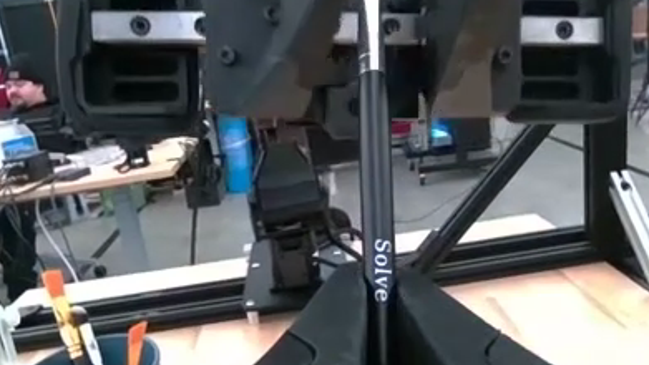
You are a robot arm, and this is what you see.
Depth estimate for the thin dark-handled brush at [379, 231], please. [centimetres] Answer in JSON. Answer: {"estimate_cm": 10.0}
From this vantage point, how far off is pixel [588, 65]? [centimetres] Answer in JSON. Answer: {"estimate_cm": 19.3}
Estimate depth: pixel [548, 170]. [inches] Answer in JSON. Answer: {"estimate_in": 150.5}
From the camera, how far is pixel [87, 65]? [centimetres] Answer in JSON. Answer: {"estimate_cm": 17.4}
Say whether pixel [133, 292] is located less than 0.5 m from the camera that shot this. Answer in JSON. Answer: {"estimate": false}
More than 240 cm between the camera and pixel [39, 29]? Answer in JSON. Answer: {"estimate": true}
